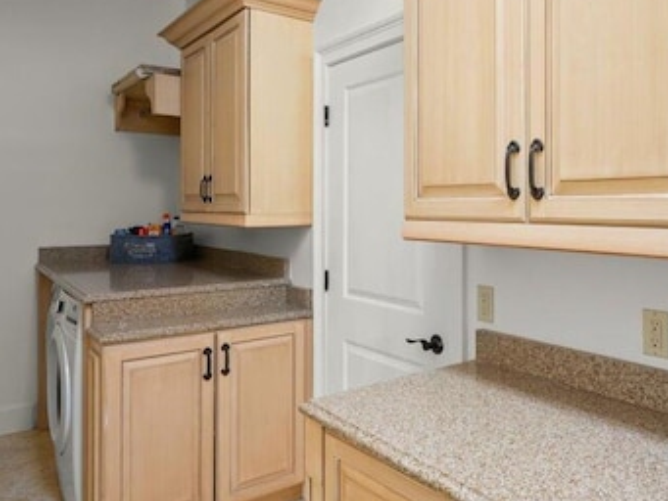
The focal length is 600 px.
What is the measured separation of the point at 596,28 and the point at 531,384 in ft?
3.11

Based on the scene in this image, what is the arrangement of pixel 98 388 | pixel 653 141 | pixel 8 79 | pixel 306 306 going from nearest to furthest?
pixel 653 141 → pixel 98 388 → pixel 306 306 → pixel 8 79

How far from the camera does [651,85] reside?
3.20 ft

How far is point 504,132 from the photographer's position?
4.23ft

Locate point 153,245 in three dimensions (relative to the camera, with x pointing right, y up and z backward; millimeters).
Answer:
(-1059, 48, -3893)

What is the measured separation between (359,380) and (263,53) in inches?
56.9

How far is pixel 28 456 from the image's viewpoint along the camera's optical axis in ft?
11.9

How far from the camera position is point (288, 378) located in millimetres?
2779

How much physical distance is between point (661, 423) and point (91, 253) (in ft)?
12.1

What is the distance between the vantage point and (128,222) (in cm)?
428

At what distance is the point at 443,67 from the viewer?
145cm

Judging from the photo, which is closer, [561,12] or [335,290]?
[561,12]

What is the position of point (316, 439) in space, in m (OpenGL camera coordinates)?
(-0.03, -0.44, -1.49)

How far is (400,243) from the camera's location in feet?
7.40

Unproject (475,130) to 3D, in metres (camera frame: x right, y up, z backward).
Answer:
(0.34, 0.29, -1.37)

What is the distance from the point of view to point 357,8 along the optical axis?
7.86 ft

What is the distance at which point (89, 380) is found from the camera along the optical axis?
252 centimetres

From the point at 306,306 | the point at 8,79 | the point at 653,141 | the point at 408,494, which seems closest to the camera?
the point at 653,141

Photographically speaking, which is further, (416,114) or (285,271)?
(285,271)

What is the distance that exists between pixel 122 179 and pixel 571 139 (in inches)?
143

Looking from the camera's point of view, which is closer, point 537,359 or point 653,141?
point 653,141

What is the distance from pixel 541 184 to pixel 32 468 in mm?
3219

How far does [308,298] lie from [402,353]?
69 cm
